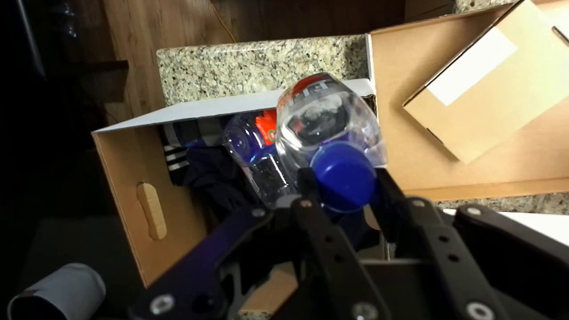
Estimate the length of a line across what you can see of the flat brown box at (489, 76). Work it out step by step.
Actual span ≈ 16.6 cm
Edges: (464, 48), (529, 121)
Apparent span = sqrt((529 - 464)^2 + (121 - 48)^2) = 98 px
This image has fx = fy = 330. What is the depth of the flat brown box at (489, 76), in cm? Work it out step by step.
Depth = focal length * actual span / apparent span = 330 * 16.6 / 98 = 55.9 cm
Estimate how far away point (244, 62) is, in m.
0.646
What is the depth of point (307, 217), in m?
0.119
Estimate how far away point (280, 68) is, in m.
0.638
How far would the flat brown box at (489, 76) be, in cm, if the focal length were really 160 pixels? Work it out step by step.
Depth = focal length * actual span / apparent span = 160 * 16.6 / 98 = 27.1 cm
